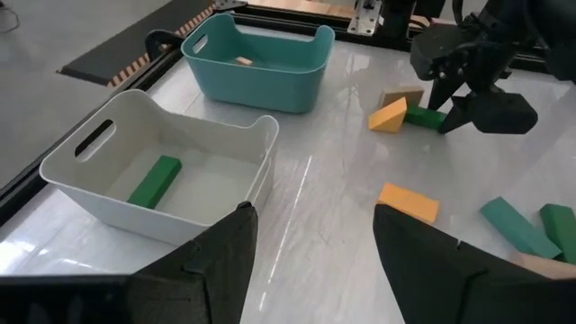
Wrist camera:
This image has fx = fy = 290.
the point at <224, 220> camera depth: 0.089 meters.
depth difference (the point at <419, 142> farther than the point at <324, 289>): 0.132 meters.
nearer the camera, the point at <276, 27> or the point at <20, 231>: The point at <20, 231>.
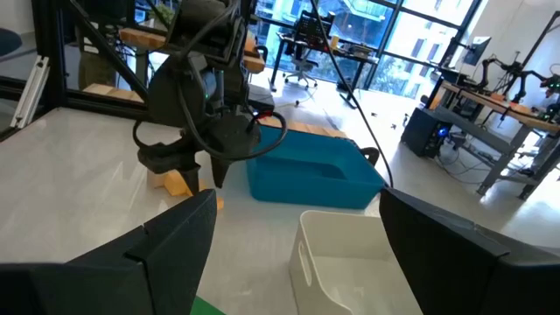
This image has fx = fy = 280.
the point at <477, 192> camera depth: 2.762 meters.
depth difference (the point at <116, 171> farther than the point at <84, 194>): 0.062 meters.
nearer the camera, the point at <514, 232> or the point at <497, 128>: The point at <514, 232>.
